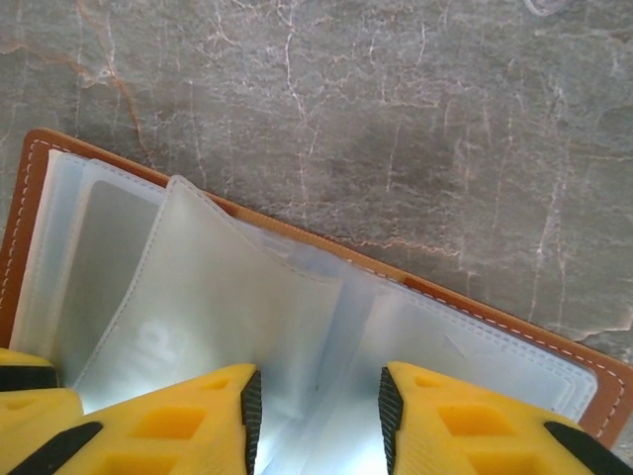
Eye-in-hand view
What's the range from the camera to the spot at pixel (329, 392)? Use centimetres.

Approx. 9.2 cm.

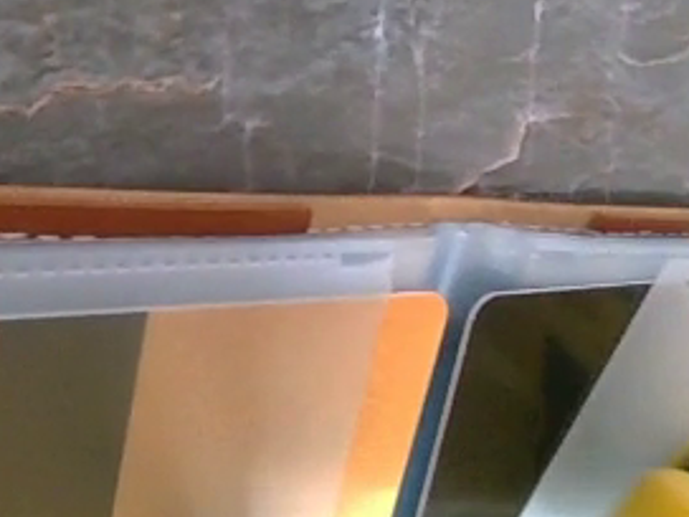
What's the range from the camera to the spot at pixel (84, 373)? Use centimetres.

Approx. 7.9 cm.

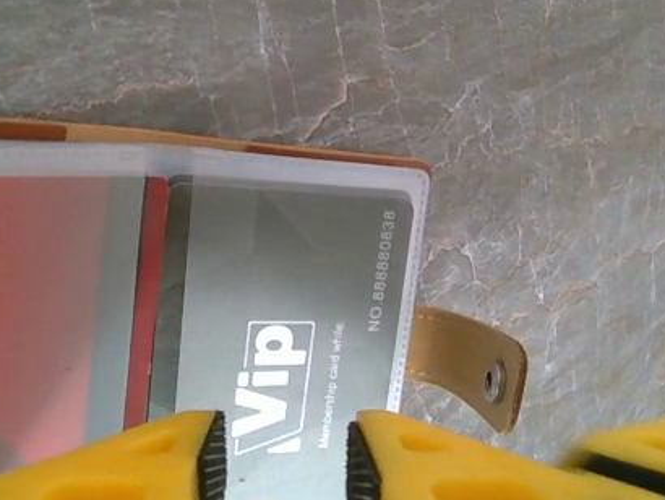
What's the range from the camera to the spot at pixel (313, 112)? Use centimetres.

Approx. 14.8 cm.

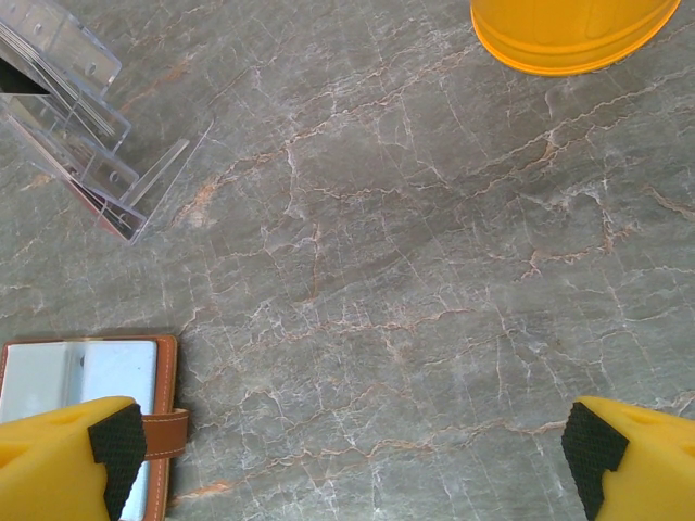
What's the range from the camera to the spot at pixel (362, 467)? Use centimetres.

Approx. 19.9 cm.

